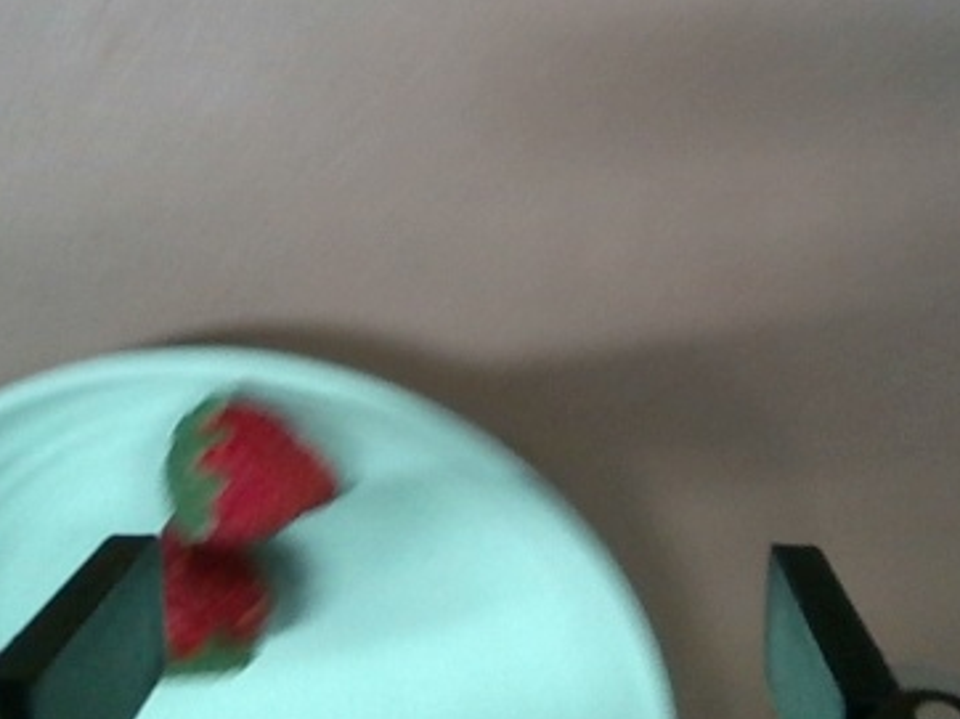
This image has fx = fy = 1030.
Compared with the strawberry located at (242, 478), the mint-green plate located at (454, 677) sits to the right in the photo.
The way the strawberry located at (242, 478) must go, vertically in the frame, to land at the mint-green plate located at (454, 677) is down.
